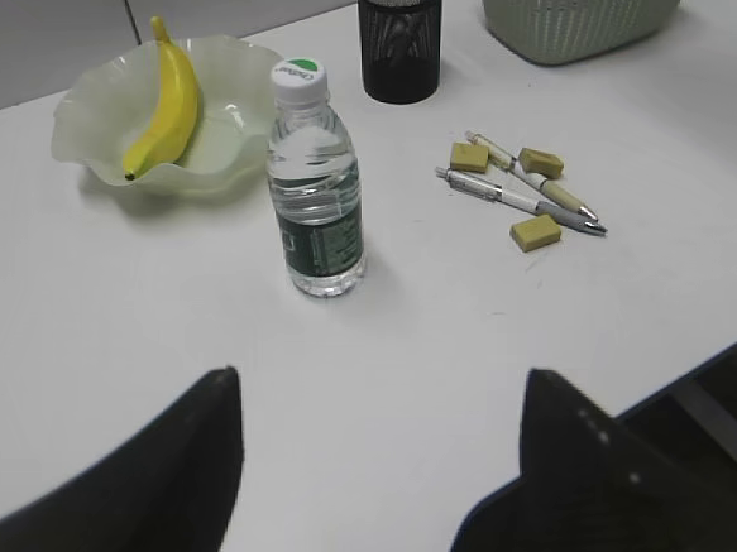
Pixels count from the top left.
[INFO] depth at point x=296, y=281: 448 millimetres.
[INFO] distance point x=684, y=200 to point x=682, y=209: 11 millimetres.
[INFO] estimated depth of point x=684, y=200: 500 millimetres.
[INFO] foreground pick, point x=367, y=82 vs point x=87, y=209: Point x=87, y=209.
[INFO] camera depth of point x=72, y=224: 514 millimetres.
